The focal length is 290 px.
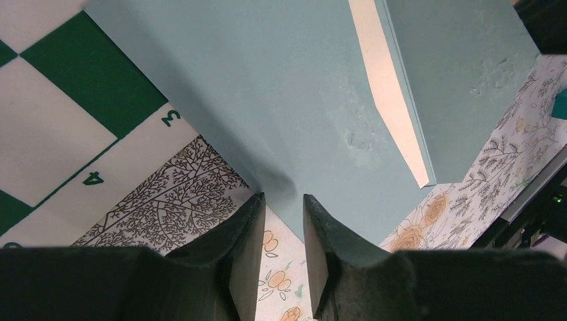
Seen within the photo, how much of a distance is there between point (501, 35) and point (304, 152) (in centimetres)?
17.4

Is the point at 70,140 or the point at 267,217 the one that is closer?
the point at 70,140

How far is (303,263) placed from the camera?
0.19m

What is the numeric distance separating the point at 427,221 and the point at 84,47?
0.26 meters

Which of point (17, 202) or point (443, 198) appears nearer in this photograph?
point (17, 202)

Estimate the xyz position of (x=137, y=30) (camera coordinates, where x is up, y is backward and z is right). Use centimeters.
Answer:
(4.5, -9.7, -5.0)

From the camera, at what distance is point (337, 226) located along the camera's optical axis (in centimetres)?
9.7

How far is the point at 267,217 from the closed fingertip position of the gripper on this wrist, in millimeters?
16

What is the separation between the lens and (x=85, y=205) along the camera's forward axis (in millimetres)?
111

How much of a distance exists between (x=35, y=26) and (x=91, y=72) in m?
0.02

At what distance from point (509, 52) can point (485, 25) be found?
0.05 meters

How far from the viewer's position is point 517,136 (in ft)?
0.91

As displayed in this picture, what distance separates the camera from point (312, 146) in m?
0.15

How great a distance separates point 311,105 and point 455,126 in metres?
0.13

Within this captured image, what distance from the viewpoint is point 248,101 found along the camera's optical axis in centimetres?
12.7

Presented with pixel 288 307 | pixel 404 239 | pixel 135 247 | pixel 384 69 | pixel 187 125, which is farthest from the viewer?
pixel 404 239

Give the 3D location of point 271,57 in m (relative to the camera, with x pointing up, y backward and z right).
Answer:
(0.046, -0.124, -0.006)

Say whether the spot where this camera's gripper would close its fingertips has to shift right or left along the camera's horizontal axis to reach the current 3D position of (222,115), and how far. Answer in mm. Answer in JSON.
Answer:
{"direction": "left", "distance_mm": 24}

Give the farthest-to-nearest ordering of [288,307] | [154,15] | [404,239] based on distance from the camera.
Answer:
1. [404,239]
2. [288,307]
3. [154,15]

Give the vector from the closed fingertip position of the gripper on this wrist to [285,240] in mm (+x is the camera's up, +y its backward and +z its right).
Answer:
(-27, -24, 2)

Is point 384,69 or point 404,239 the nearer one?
point 384,69

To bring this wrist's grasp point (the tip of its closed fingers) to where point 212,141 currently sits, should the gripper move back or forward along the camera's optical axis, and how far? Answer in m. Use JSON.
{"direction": "back", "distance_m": 0.023}

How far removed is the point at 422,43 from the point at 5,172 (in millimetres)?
200

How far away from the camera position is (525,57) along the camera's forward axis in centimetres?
22.9

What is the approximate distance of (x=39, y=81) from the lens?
0.09m

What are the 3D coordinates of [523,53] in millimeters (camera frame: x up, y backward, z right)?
(87, -225, 188)

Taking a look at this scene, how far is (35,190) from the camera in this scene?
100mm
